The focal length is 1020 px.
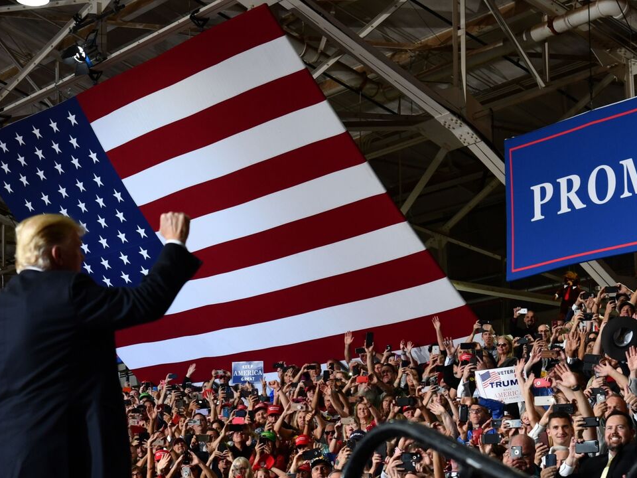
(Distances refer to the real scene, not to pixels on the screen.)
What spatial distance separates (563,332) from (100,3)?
232 inches

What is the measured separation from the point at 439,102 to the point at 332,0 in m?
2.23

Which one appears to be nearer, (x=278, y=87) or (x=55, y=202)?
(x=278, y=87)

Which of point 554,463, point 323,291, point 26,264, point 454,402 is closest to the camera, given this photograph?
point 26,264

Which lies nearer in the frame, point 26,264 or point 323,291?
point 26,264

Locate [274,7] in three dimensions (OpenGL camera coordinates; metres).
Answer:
(-0.47, 2.49, -10.94)

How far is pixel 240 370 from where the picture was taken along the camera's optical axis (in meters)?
10.4

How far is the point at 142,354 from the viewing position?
41.2 ft

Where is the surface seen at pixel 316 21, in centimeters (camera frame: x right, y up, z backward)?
(-2, 195, -914)

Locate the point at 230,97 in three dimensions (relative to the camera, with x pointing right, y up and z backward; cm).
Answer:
(-84, 135, -970)

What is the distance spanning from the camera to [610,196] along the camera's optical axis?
793 cm

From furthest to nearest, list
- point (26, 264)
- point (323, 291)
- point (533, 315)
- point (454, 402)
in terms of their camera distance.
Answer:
1. point (323, 291)
2. point (533, 315)
3. point (454, 402)
4. point (26, 264)

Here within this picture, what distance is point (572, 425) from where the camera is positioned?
535 cm

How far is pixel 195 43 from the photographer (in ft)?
31.4

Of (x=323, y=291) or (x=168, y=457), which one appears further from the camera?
(x=323, y=291)

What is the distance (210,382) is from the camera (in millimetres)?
10817

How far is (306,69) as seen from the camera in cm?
918

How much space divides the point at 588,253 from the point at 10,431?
654cm

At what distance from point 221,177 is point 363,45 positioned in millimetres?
2007

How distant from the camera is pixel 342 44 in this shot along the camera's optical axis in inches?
363

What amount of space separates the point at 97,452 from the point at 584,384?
4.55 metres

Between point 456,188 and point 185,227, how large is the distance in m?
15.0

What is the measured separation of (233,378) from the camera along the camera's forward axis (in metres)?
10.5
